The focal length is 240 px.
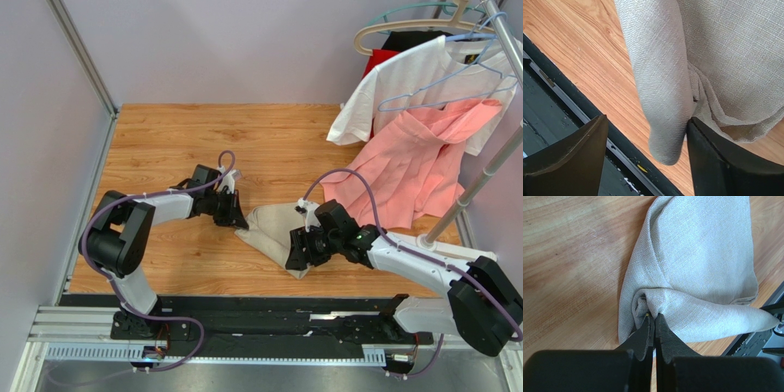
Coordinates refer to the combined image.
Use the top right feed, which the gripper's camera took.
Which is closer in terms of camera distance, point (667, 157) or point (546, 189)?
point (546, 189)

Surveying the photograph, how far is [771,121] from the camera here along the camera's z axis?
157 millimetres

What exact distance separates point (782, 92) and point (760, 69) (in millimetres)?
20

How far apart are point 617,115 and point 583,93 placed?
46 millimetres

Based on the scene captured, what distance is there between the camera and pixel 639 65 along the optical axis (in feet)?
0.473

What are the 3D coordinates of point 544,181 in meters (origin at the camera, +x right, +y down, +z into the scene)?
(-0.029, 0.022, 0.061)

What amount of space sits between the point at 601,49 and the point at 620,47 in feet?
0.073

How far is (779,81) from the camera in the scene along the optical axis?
149mm

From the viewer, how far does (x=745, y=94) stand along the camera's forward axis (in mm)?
162

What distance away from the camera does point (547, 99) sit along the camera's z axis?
27.2 cm

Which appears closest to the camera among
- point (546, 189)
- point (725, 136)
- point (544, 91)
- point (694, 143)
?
point (546, 189)

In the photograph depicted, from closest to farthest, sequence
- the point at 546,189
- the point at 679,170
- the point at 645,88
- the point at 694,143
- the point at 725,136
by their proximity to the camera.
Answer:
the point at 546,189
the point at 694,143
the point at 645,88
the point at 725,136
the point at 679,170

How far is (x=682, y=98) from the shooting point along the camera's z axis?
0.144 m

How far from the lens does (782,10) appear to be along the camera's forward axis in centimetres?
13.7

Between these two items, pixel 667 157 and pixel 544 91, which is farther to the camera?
pixel 544 91

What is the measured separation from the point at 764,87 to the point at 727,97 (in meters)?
0.025

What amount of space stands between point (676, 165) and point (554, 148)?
0.138m

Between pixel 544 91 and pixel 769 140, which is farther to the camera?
pixel 544 91

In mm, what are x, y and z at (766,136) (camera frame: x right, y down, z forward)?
(77, 26, 163)

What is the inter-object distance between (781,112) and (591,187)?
12.4 centimetres

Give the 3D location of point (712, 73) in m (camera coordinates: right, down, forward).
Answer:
(0.042, -0.017, 0.168)

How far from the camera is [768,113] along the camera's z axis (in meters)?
0.157

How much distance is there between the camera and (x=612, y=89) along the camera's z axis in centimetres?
22.0
